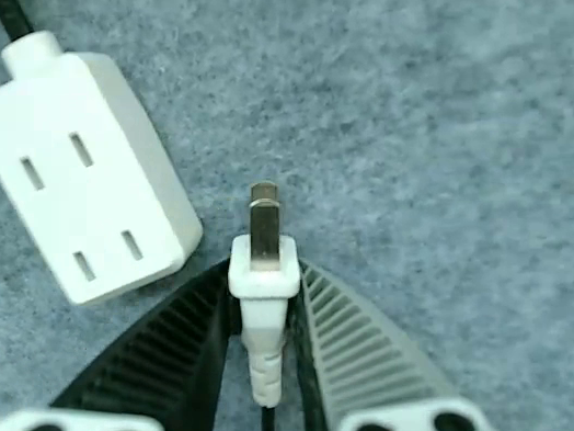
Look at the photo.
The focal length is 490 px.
How far back from the lens is point x=274, y=336 (metres)? Just the number. 0.123
What's the distance to point x=377, y=271 from the camera position (metres)? Just the number. 0.137
What depth does the camera see point x=123, y=150 at (metres)? Just the number. 0.119
